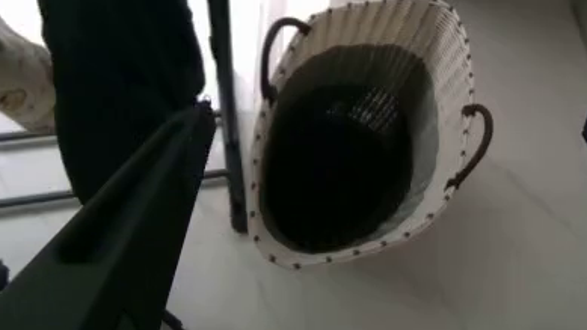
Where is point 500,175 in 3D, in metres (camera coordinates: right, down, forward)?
(0.570, 0.031, 1.287)

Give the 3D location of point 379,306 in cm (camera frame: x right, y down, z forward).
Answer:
(20.8, 33.7, 117.3)

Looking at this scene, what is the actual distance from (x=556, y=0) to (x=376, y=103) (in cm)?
81.5

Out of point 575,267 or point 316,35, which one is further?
point 575,267

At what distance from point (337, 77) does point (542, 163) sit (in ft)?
2.238

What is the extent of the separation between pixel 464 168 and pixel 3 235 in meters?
0.961

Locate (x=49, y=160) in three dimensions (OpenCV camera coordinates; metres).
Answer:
(-0.540, -0.013, 1.167)

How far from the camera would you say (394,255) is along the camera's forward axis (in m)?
1.201

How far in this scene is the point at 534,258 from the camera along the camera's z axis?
1239 millimetres

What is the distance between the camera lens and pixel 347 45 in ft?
3.144

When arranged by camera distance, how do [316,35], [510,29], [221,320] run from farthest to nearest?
[510,29], [221,320], [316,35]

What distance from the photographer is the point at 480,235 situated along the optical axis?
1240 mm

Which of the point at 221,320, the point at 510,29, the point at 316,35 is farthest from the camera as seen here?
the point at 510,29

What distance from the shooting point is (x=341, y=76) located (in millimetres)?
1075

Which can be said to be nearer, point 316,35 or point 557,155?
point 316,35

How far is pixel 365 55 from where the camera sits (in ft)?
3.309

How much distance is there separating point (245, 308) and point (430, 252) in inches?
18.42

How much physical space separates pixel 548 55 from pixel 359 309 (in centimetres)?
95.6

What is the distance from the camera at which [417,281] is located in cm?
119.6

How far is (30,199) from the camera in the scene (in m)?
1.140

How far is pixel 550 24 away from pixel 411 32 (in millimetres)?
773

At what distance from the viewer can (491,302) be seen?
120.0 cm
